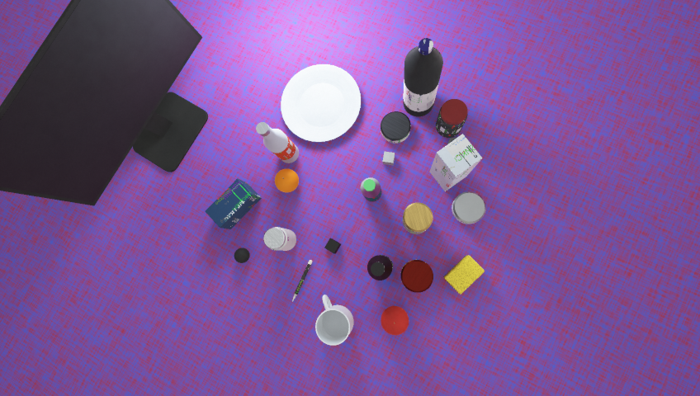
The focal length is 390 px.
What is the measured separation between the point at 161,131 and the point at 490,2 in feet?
3.46

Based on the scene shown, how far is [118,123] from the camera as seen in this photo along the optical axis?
3.283 feet

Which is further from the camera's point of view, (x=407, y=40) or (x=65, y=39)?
(x=407, y=40)

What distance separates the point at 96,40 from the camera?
0.84 m

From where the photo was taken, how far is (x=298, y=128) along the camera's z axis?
3.725 ft

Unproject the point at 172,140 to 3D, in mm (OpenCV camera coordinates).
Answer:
(-546, -176, 1186)

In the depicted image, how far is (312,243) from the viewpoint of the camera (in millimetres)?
1095

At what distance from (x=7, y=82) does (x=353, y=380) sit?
148.5cm

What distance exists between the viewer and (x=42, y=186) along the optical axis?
90.2 cm

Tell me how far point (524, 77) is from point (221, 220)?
93.6 centimetres

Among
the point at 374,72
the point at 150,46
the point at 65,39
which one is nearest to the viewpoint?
the point at 65,39

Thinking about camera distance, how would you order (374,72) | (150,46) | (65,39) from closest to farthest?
(65,39) < (150,46) < (374,72)

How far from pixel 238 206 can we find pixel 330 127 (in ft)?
1.14

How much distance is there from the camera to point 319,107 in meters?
1.15

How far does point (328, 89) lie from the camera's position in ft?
3.78

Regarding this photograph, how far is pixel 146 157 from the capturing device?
118.8cm

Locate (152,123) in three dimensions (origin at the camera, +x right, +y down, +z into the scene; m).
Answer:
(-0.573, -0.217, 1.120)

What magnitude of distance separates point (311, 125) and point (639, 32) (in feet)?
3.11

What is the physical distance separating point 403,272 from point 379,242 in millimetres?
109

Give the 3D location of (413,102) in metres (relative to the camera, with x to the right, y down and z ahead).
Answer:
(0.169, -0.251, 1.019)

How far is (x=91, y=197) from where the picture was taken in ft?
3.44

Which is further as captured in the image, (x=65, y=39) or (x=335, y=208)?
(x=335, y=208)
